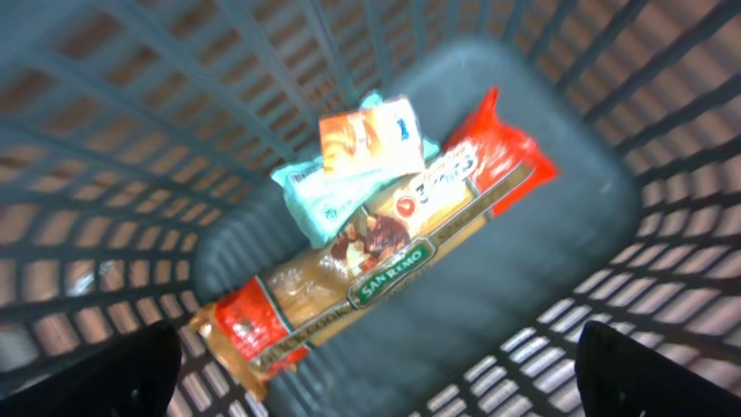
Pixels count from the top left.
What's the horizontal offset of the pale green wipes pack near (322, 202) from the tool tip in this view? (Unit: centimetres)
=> left 4.0 cm
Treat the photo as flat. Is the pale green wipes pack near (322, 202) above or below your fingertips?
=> above
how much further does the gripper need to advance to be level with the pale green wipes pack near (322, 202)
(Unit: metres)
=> roughly 0.210 m
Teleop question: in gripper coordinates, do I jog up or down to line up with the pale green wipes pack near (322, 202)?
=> down
